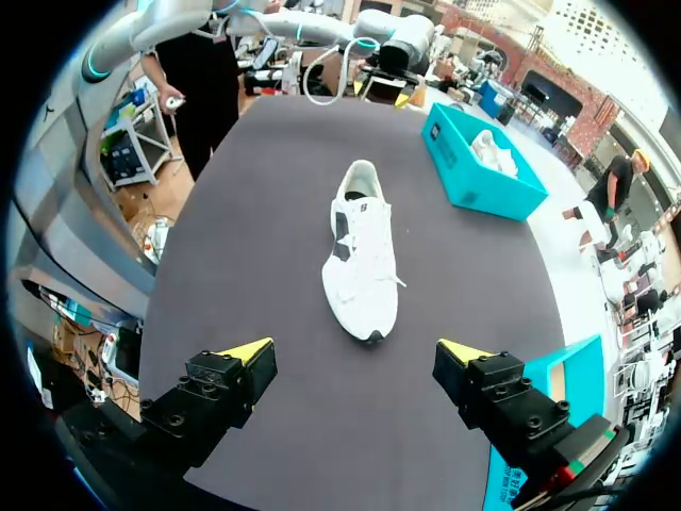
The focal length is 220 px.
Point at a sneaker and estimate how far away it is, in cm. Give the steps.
Position in the image: (360, 281)
Edge pixels: (330, 257), (392, 246)
Apparent size = sqrt((392 - 330)^2 + (257 - 246)^2) = 63 px
Physical size ≈ 9.6 cm
Distance = focal length * physical size / apparent size = 220 * 9.6 / 63 = 33.5 cm
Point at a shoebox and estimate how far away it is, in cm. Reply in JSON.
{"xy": [474, 186], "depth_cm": 45.9}
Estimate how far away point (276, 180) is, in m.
0.462
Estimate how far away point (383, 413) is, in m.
0.281
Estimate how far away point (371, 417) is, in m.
0.275
